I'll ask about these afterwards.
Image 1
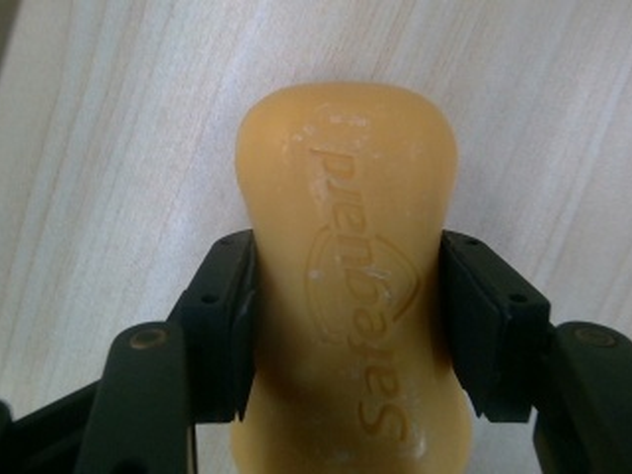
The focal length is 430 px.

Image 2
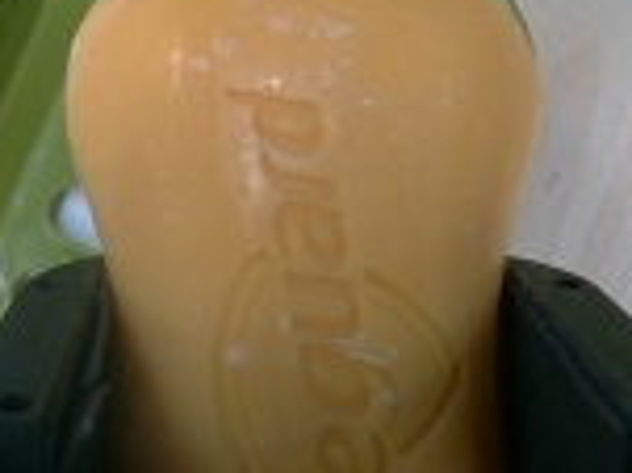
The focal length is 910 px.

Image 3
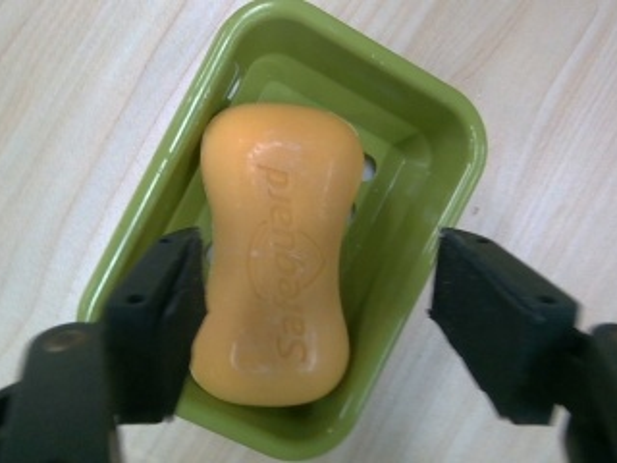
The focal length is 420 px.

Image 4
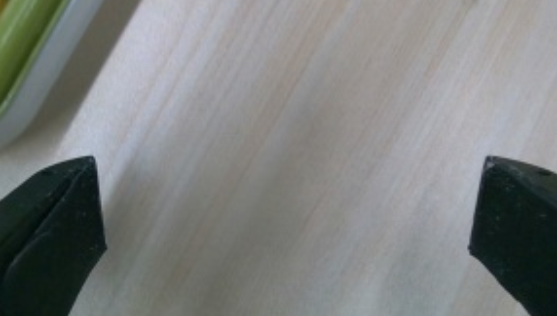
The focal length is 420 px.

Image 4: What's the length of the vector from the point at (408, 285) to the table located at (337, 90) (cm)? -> 6.8
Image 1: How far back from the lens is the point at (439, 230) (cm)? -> 8.6
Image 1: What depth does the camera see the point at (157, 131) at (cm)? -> 11.4
